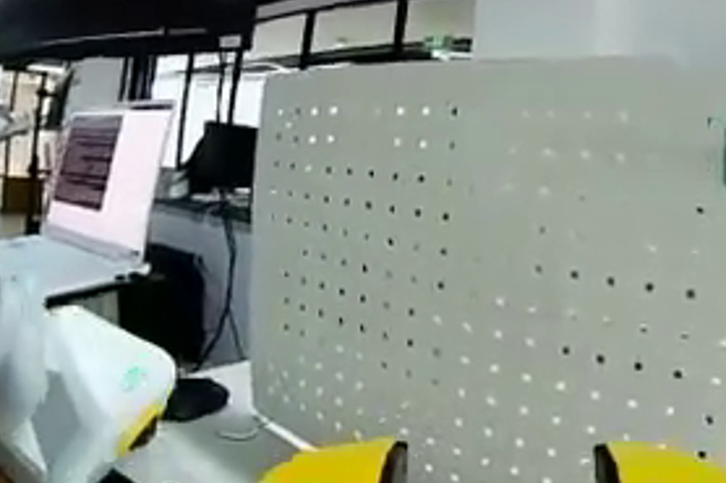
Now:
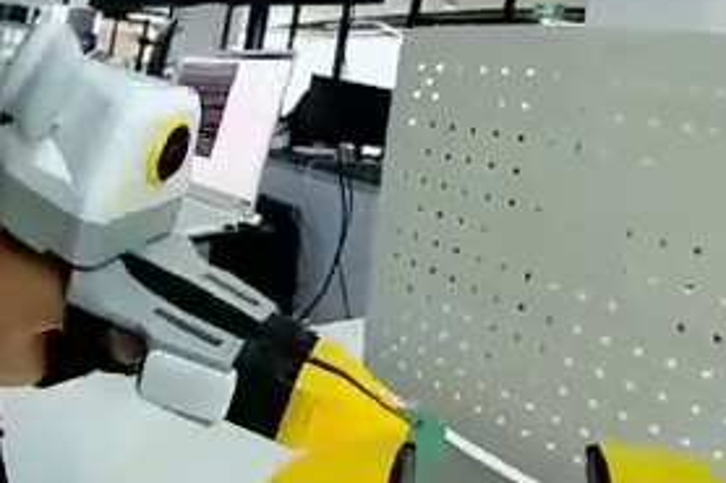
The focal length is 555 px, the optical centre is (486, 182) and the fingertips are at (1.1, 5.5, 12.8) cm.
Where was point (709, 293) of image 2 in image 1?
[589, 315]
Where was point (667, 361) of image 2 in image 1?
[556, 385]
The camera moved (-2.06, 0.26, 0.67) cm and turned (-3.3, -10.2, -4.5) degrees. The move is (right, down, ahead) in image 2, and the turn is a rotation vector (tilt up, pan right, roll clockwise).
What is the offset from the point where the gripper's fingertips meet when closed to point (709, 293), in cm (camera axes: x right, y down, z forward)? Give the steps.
Same point in image 1: (589, 315)
Lens distortion: too large to triangulate
Depth by eye ≈ 32.5 cm
Right of the camera ≈ 14.0 cm
Down from the camera ≈ 7.0 cm
From the fingertips = (right, down, depth) − fingertips = (14.0, 7.0, 32.5) − (1.1, 5.5, 12.8) = (12.9, 1.5, 19.7) cm
Would the fingertips close on that exact spot? no
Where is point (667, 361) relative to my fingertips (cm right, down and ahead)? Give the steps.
Same point in image 1: (556, 385)
Lens distortion: too large to triangulate
Depth by eye ≈ 34.1 cm
Right of the camera ≈ 12.0 cm
Down from the camera ≈ 11.9 cm
From the fingertips = (right, down, depth) − fingertips = (12.0, 11.9, 34.1) − (1.1, 5.5, 12.8) = (10.9, 6.4, 21.3) cm
Would the fingertips close on that exact spot? no
